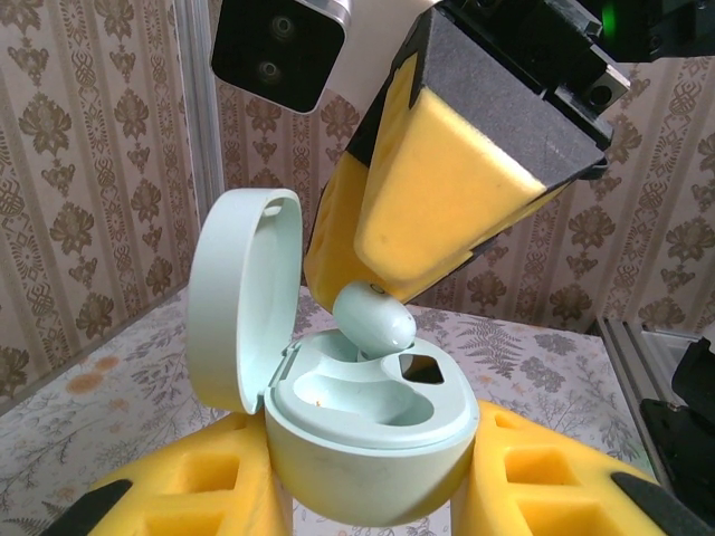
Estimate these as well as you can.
camera to pixel (x=427, y=144) distance pls
Roughly is fine. Tell me briefly.
Answer: I'd estimate 4 inches.
distance from camera to pixel (x=43, y=393)? Roughly is fine. Tell me briefly.
Answer: Maybe 21 inches.
Could you check if the case lid at pixel (x=240, y=295) is closer to the camera than 1.3 inches? Answer yes or no.
Answer: no
Seen from the camera, which is farther off, pixel (x=21, y=131) or the charging case at pixel (x=369, y=448)? Tell me briefly.
Answer: Pixel (x=21, y=131) is further away.
